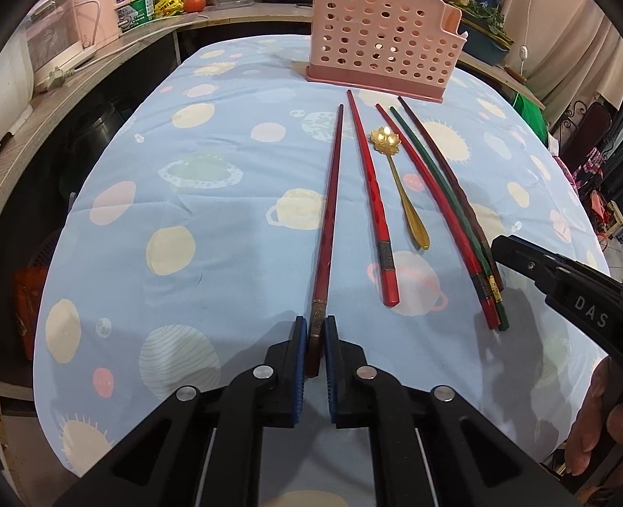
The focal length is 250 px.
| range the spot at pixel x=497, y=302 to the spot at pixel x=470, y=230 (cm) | 5.8 |
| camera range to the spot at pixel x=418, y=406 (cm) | 6.2 |
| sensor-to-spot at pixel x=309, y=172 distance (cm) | 17.6 |
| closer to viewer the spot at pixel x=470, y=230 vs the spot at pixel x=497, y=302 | spot at pixel x=497, y=302 |
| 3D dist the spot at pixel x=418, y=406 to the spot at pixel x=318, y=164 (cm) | 16.7 |
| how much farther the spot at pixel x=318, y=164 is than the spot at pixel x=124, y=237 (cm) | 4.1 |
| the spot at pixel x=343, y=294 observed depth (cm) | 13.6 |
